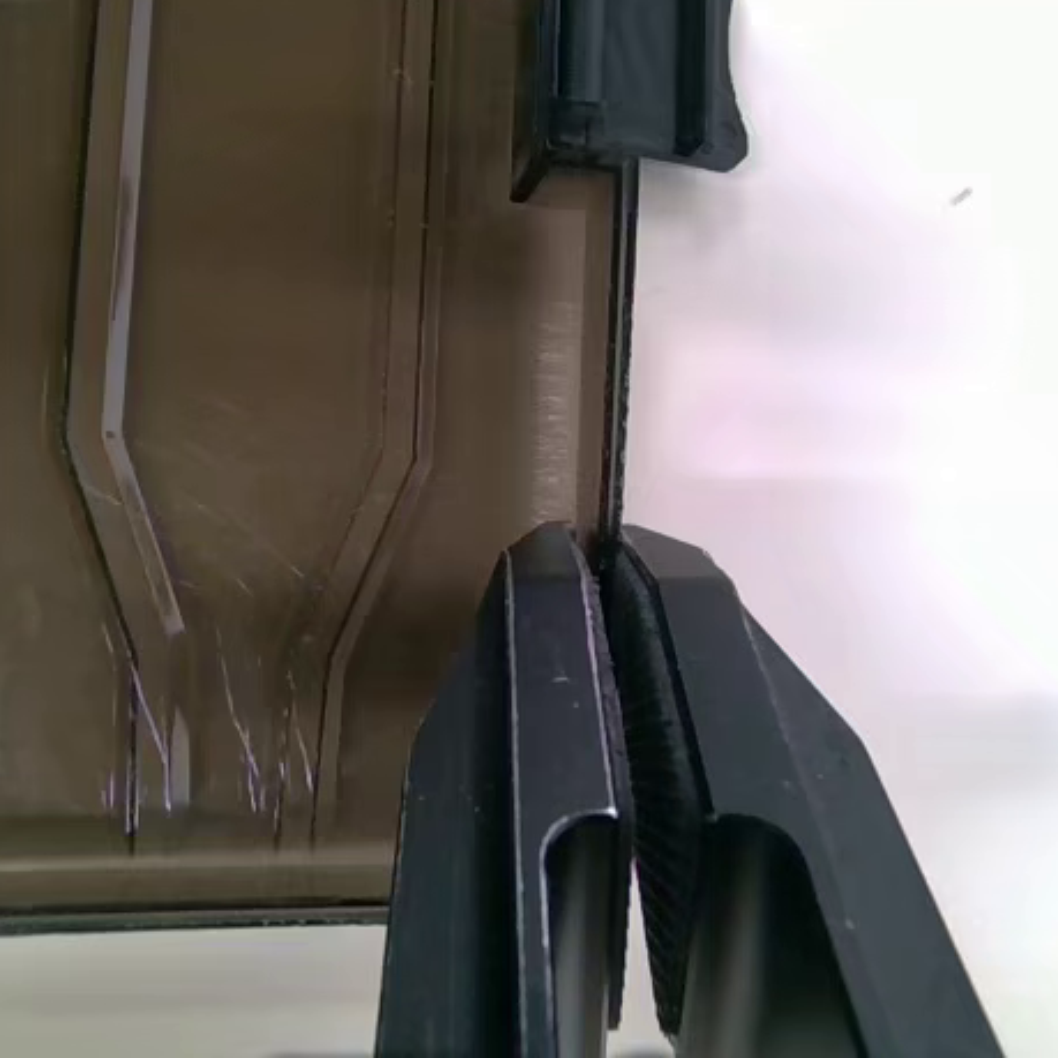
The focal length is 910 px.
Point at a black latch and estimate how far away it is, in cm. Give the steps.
Pixel: (625, 31)
Endpoints: (519, 76), (729, 76)
Span in the image = 729 − 519 = 210 px
Actual span ≈ 2.4 cm
Distance = focal length × actual span ÷ span in the image = 910 × 2.4 ÷ 210 = 10.4 cm
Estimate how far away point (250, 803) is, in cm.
9.7
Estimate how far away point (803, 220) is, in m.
0.130
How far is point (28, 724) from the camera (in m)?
0.094
